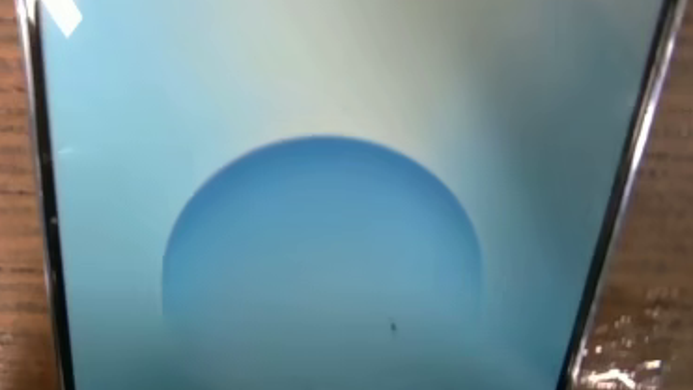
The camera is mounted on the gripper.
range to the point at (x=462, y=178): 7.5 centimetres
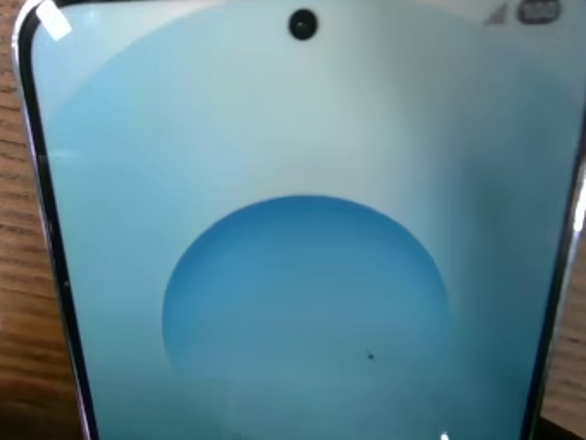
range to the point at (x=393, y=95): 7.0 centimetres
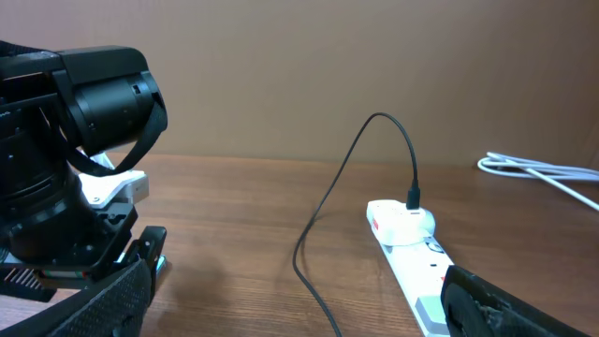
range to the point at (x=310, y=143): 63.8 centimetres
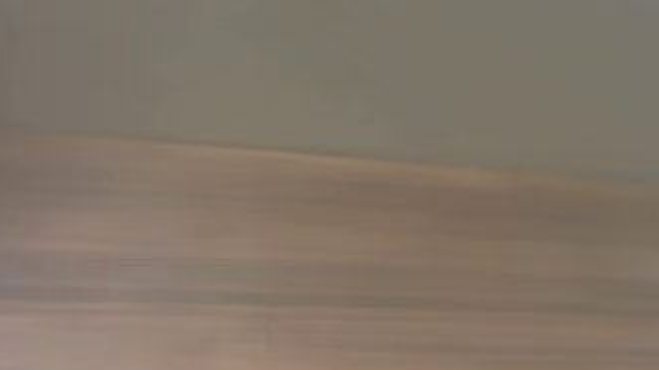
range to the point at (x=347, y=297): 42.7 centimetres
